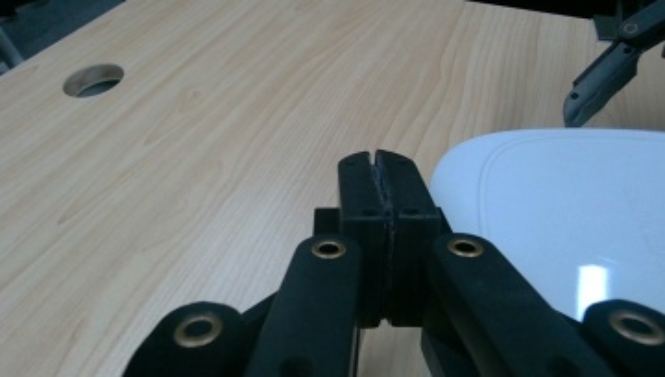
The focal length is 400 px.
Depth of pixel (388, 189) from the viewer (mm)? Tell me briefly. The distance between the lens and pixel (388, 189) is 97 millimeters.
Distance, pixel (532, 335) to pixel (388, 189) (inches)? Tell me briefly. The vector from pixel (532, 335) to pixel (388, 189) has a length of 1.9 inches.
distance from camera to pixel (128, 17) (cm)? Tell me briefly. From the lens, pixel (128, 17) is about 42.2 centimeters away.
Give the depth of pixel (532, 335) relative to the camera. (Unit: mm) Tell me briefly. The depth of pixel (532, 335) is 54 millimeters.
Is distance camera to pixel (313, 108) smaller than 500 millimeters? Yes.
